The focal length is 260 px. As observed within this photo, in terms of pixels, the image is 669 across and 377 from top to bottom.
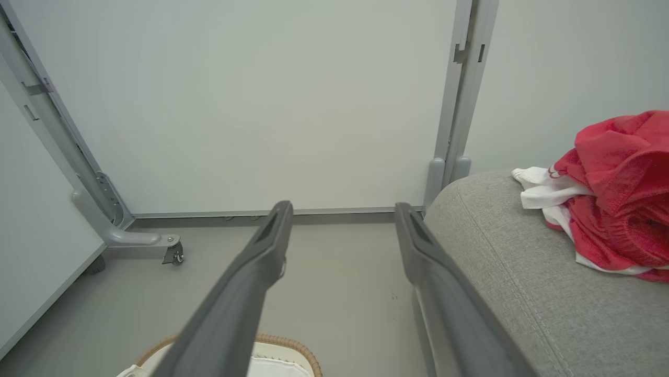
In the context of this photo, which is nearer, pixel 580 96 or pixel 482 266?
pixel 482 266

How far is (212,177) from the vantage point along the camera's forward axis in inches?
28.92

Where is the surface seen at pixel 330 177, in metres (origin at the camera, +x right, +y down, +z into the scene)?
(-0.010, -0.029, 0.721)

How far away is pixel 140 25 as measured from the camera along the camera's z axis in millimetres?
529

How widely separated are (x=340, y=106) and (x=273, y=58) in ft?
0.592

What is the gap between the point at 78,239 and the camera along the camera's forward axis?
63.1 cm

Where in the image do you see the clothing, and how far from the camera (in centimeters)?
(616, 209), 20.9 centimeters

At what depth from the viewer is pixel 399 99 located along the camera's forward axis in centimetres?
60.1

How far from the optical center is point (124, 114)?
64.1 cm

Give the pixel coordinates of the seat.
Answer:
(501, 272)

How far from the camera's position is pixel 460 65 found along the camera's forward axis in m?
0.559

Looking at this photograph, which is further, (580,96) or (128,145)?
(128,145)

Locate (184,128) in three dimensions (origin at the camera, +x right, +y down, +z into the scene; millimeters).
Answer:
(-384, -154, 656)

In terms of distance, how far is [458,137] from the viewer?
646mm

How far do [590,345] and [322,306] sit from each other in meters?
0.490

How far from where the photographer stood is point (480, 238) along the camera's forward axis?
0.316 metres

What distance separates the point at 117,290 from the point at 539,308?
0.904m

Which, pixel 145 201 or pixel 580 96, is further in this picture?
pixel 145 201

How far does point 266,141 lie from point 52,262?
57.3 centimetres
